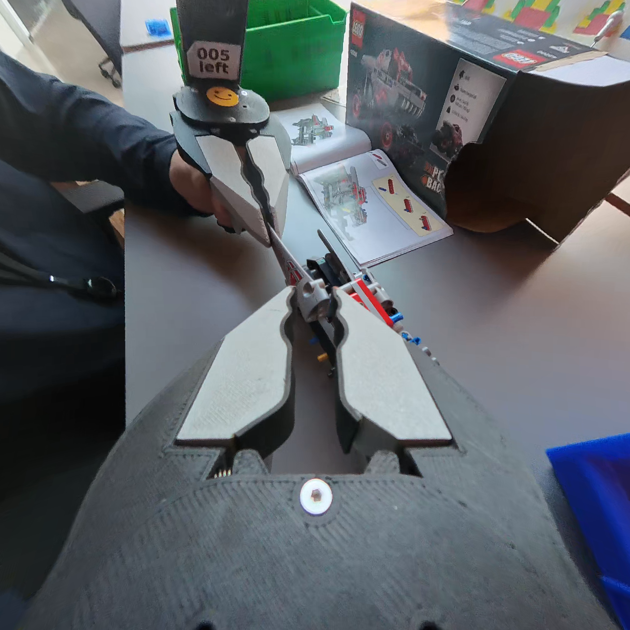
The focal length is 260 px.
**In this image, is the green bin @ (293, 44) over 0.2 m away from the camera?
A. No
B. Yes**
B

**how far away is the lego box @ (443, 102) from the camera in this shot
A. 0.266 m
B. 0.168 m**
A

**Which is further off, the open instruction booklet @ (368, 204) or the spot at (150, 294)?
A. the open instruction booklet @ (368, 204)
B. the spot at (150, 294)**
A

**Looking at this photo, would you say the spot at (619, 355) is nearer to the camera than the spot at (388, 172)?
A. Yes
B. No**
A

